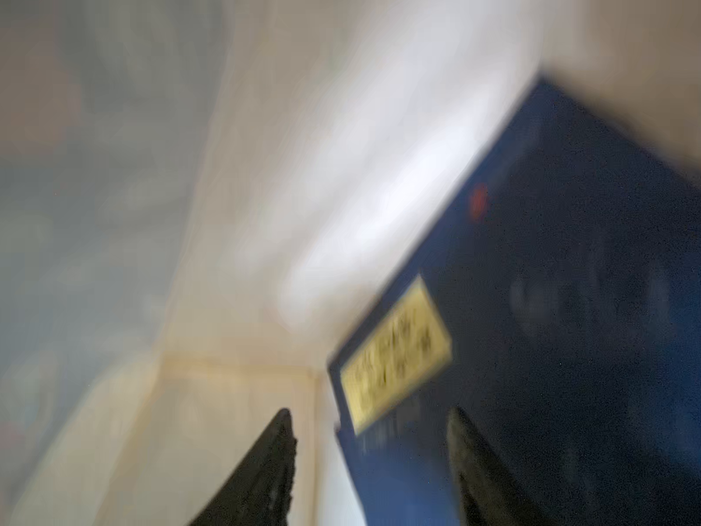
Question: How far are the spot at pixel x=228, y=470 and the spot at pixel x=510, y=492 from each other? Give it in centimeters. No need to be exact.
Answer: 19

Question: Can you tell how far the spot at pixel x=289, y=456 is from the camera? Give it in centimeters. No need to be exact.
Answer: 10

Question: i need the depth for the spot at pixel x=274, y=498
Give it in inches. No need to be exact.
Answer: 3

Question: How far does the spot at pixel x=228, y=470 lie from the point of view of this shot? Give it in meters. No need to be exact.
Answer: 0.19

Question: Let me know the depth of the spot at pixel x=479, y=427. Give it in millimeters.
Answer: 115

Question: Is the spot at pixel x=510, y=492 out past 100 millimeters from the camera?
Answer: no

